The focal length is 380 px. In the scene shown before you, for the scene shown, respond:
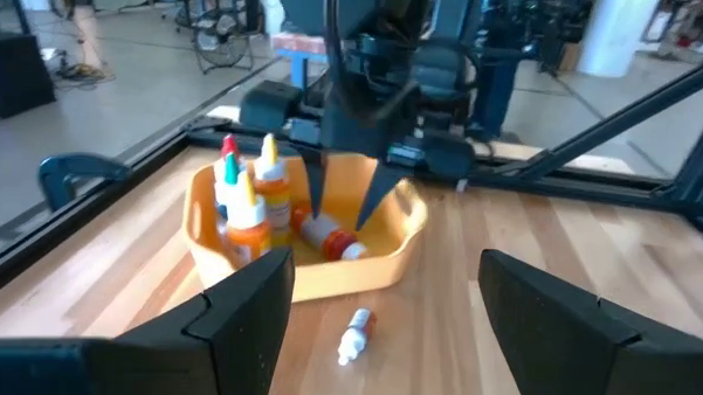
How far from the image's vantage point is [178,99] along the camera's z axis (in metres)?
3.213

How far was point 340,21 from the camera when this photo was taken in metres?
0.211

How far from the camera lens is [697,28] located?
442.8 centimetres

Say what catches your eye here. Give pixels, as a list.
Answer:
- orange bowl (381, 251)

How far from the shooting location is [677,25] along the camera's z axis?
450.9cm

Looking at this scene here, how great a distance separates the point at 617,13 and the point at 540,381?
5418 mm

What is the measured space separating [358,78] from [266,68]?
164.25 inches

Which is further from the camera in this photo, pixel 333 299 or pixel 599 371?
pixel 333 299

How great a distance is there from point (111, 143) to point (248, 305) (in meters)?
2.855

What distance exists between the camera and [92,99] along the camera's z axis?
306.7cm

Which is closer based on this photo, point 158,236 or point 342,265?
point 342,265

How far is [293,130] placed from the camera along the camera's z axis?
0.974 ft

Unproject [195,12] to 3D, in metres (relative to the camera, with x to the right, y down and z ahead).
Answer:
(-1.988, -2.369, 4.882)

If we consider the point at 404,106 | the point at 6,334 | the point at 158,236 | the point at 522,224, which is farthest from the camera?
the point at 522,224

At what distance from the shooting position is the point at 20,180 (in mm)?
1995

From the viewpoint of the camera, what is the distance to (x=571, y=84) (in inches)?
170.04

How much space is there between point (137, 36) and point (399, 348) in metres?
5.680

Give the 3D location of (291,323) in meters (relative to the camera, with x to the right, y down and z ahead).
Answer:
(-0.050, 0.106, 0.319)
